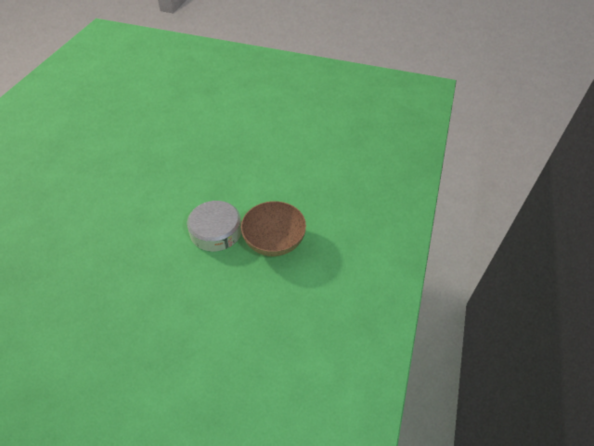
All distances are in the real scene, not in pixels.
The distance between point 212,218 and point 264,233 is 8.7 cm.
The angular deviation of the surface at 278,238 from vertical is 90 deg.
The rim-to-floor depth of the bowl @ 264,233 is 4.0 cm.
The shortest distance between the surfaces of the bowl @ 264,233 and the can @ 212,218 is 0.7 cm.
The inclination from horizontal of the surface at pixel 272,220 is 43 deg.
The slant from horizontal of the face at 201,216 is 0 deg.
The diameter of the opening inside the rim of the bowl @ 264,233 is 9.7 cm.
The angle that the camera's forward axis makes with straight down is 40 deg.
